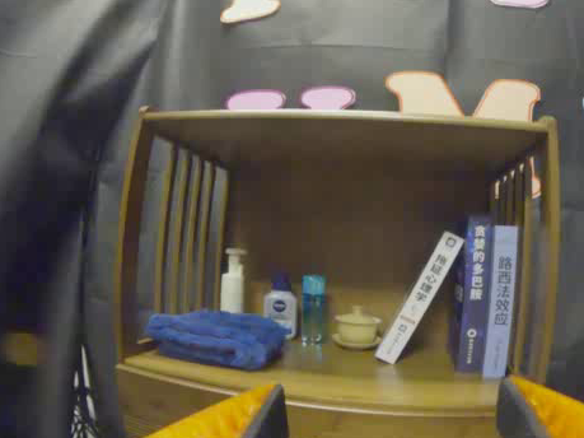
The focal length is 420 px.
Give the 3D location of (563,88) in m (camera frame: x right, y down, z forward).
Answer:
(0.618, -0.369, 0.788)

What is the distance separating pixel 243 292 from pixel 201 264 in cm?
10.0

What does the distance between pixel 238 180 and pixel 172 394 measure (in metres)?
0.53

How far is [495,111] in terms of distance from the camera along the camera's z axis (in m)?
0.82

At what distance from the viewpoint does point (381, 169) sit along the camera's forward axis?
2.462ft

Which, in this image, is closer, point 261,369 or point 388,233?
point 261,369

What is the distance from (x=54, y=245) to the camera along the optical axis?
2.860ft

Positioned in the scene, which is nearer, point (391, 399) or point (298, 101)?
point (391, 399)

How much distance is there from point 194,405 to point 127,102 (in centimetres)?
87.0

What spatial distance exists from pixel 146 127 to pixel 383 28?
69.2 cm

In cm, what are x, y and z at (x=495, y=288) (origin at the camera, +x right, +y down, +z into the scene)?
(27.4, 11.0, 51.1)

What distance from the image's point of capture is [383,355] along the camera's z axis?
59.9 centimetres

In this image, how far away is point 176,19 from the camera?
1.05 meters

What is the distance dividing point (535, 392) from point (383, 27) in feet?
3.45

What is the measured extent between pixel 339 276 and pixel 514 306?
372 millimetres

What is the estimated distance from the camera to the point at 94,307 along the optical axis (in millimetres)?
919

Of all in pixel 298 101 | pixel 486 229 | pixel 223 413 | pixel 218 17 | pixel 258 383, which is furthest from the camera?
pixel 218 17

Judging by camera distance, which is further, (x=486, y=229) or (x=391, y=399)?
(x=486, y=229)

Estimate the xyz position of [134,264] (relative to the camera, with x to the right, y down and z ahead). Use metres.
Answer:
(-0.226, 0.069, 0.556)

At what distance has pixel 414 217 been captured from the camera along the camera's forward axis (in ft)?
2.56

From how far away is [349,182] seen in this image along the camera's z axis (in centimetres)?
82.4

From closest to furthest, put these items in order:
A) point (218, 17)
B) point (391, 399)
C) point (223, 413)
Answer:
1. point (223, 413)
2. point (391, 399)
3. point (218, 17)

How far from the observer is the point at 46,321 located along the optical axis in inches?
32.96
